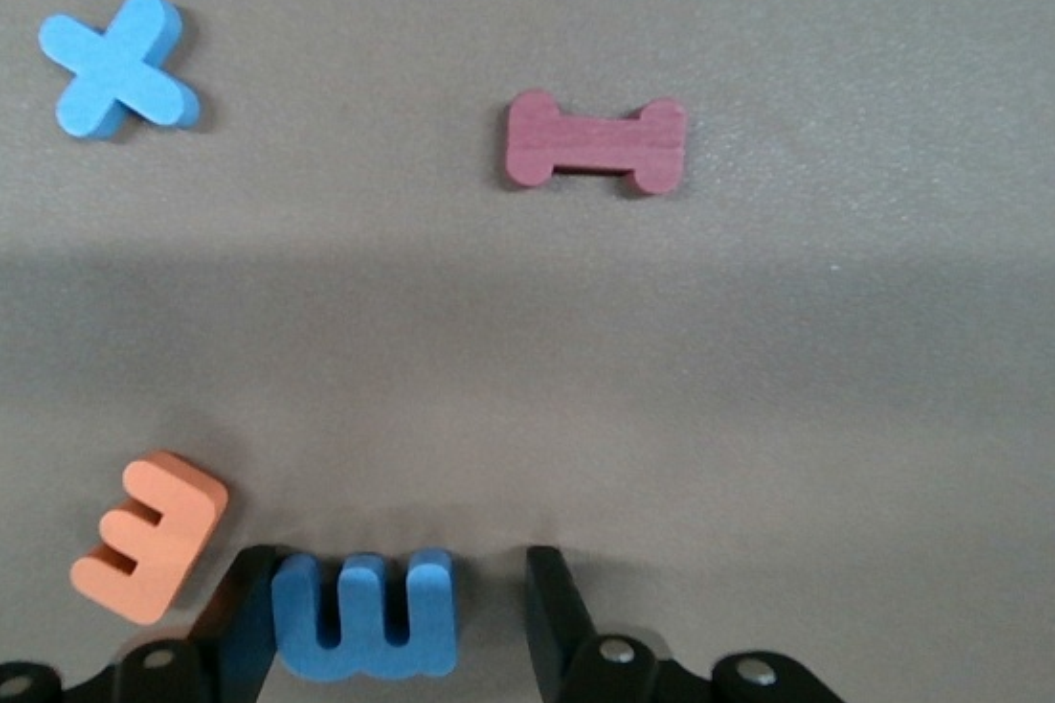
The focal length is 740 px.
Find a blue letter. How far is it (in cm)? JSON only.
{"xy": [366, 613], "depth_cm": 14.4}
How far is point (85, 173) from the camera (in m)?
0.147
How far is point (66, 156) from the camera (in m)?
0.146
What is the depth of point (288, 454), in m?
0.152
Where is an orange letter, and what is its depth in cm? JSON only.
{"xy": [152, 535], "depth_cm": 14.7}
